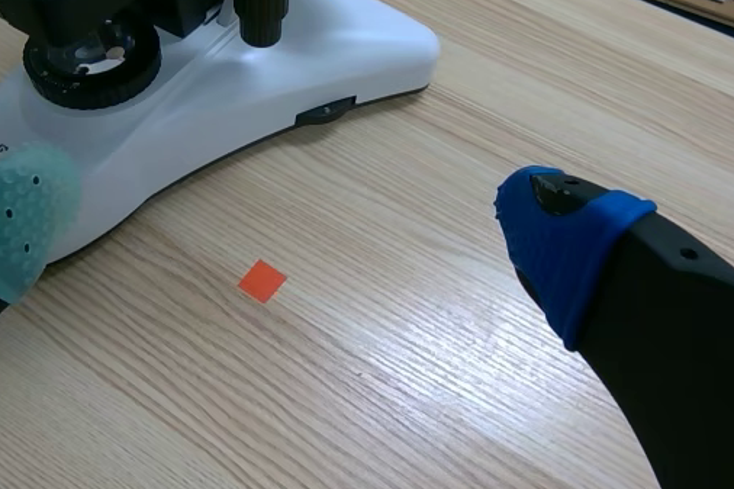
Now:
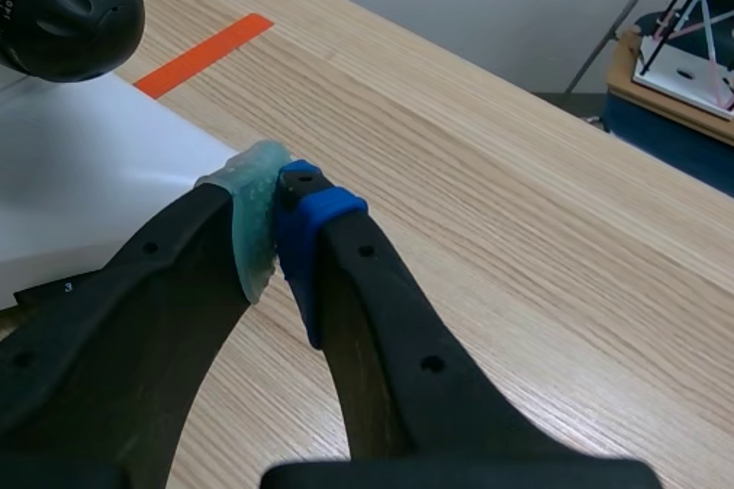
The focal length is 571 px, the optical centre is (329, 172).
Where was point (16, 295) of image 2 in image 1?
[297, 116]
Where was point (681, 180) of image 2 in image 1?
[696, 29]
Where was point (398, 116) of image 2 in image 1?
out of view
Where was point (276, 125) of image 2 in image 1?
[408, 9]
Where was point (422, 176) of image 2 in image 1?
[518, 37]
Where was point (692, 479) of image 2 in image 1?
[715, 198]
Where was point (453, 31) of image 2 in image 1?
out of view
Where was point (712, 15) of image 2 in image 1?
out of view
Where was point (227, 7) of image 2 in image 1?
out of view
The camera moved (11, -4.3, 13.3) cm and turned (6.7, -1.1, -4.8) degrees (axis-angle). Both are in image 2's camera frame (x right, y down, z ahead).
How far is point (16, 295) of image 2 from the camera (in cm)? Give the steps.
In image 1: (297, 116)
Lens distortion: small
With the camera's turn undone = (297, 116) rotated by (-6.7, 1.1, 4.8) degrees = (310, 181)
Parallax in x = 310 − 16 = 294 px
Pixels from centre = 310 − 329 = -19 px
Depth = (focal length × move right − pixels from centre × move ahead) / parallax = (571 × 11 − (-19) × 13.3) / 294 = (6281 − (-252.7)) / 294 = 6533.7 / 294 = 22.2 cm
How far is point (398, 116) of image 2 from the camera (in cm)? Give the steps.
In image 1: out of view, so can't triangulate
Estimated depth ≈ 34.7 cm
